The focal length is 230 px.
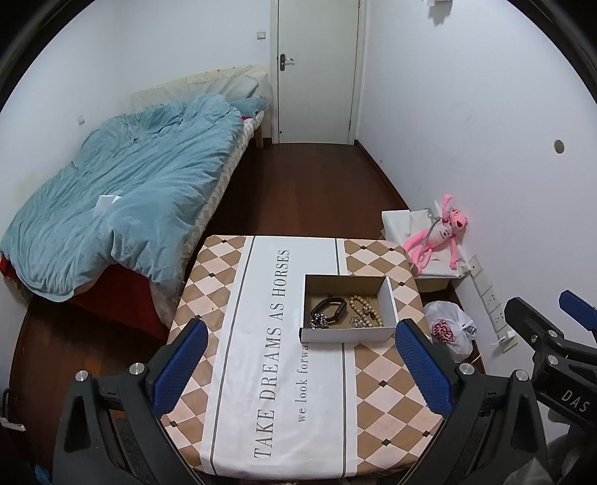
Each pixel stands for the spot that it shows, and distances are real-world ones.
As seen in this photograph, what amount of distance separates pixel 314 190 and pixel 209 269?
50.14 inches

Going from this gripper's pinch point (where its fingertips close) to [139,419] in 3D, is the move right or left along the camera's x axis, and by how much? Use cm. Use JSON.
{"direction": "left", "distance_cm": 4.7}

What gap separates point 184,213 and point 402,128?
1.482 meters

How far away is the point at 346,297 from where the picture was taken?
0.499 metres

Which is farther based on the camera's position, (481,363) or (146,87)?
(146,87)

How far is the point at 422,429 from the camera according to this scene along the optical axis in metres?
0.286

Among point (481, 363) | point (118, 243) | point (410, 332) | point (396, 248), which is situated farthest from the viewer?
point (481, 363)

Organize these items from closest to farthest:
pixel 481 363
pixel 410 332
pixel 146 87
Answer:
pixel 410 332
pixel 481 363
pixel 146 87

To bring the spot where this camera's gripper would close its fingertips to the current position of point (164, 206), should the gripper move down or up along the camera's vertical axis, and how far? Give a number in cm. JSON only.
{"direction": "up", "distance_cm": 15.5}

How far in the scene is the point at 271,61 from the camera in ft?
5.407

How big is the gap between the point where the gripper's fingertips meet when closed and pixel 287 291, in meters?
0.386

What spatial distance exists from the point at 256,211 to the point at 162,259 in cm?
102.2

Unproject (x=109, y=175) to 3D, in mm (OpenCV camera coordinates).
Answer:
(-890, -363, 750)

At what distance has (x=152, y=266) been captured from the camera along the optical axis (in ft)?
1.517

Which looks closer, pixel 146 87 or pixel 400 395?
pixel 400 395

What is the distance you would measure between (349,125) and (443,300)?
210.4 centimetres

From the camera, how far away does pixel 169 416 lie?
0.966ft

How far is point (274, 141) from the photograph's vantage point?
234.1cm

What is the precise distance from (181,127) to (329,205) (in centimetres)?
117.9

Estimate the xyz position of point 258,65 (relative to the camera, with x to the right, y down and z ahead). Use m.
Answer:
(-0.398, -1.796, 1.622)

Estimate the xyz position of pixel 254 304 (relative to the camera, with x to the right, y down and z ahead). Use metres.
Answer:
(-0.098, 0.112, 0.484)

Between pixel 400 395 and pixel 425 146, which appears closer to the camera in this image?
pixel 400 395

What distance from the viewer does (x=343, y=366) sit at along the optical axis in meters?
0.392

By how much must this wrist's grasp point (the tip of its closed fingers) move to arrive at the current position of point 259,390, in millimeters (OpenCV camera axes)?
(-72, 212, 226)

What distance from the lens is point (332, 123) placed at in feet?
7.264

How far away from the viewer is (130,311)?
574mm

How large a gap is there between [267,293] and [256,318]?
0.226 feet
